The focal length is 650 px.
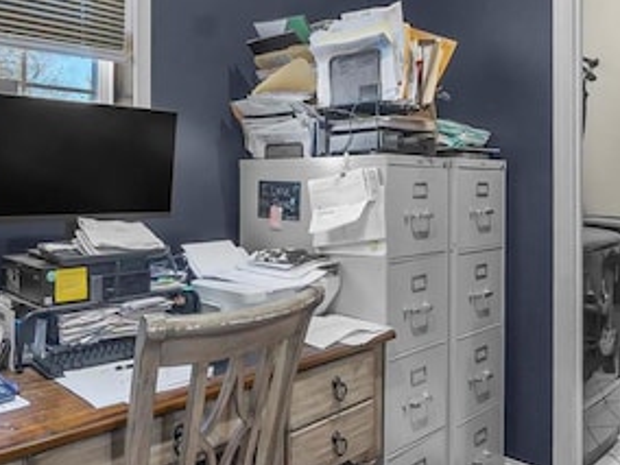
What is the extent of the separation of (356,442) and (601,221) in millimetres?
2463

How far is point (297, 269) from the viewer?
2120mm

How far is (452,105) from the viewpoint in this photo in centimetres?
291

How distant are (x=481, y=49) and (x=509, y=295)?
41.4 inches

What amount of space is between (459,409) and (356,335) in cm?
70

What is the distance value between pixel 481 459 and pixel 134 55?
77.8 inches

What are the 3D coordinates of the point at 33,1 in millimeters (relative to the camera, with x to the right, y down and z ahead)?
(-875, -734, 1981)

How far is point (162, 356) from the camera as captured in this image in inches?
47.0

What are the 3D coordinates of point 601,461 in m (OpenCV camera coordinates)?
(1.30, 1.01, 3.06)

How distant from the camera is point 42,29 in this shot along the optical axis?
2.01 m

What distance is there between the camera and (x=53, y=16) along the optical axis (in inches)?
80.0

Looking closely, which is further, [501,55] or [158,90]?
[501,55]

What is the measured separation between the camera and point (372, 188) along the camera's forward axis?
2063 millimetres

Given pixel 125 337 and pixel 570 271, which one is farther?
pixel 570 271

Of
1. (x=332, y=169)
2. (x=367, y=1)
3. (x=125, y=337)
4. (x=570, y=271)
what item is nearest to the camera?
(x=125, y=337)

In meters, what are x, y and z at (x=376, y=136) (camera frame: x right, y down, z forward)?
(0.22, -0.32, 2.13)

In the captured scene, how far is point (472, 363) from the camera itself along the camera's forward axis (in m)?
2.52

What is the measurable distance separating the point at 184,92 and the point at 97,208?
656 mm

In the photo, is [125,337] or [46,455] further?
[125,337]

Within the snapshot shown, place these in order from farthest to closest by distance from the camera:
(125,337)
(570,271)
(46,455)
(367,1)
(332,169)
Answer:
(367,1)
(570,271)
(332,169)
(125,337)
(46,455)

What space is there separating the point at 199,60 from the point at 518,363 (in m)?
1.77

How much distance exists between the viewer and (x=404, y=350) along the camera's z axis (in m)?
2.21

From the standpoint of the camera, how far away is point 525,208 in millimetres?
2688
